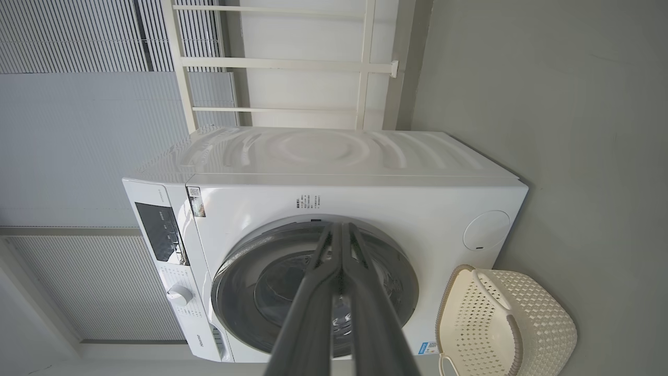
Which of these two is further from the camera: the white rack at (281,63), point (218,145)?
The white rack at (281,63)
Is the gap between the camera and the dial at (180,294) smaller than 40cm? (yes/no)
No
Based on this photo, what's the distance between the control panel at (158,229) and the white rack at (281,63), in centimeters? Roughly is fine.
82cm
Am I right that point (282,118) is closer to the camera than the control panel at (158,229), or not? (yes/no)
No
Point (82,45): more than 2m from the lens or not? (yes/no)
No
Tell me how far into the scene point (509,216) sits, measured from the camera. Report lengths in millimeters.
518mm
